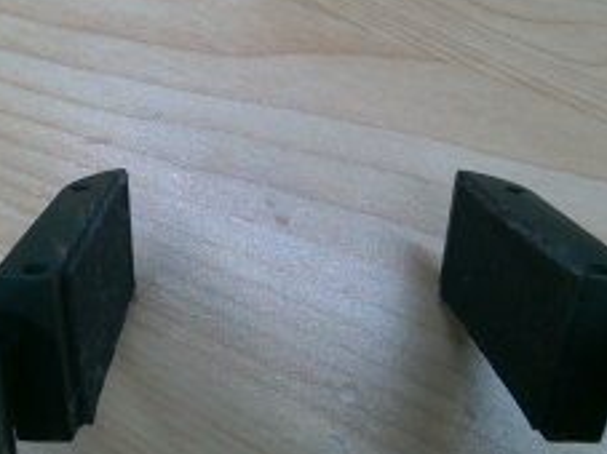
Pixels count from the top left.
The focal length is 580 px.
> Not the pixel distance, the real one: how far is the point at [546, 273] from the point at [86, 380]? A rough figure will do. Answer in a sentence.
The segment joining the point at [546, 273] and the point at [86, 380] has a length of 6 centimeters.
> Not the pixel distance, the real one: how far is the point at [175, 268] from the point at [453, 353]? A rough figure will do. Answer in a sentence.
The segment joining the point at [175, 268] and the point at [453, 353] has a length of 5 centimeters.
> Not the pixel distance, the real one: how far is the point at [57, 164] from the point at [375, 118]? A rough figure will do. Answer in a sentence.
The segment joining the point at [57, 164] and the point at [375, 118] has a length of 7 centimeters.
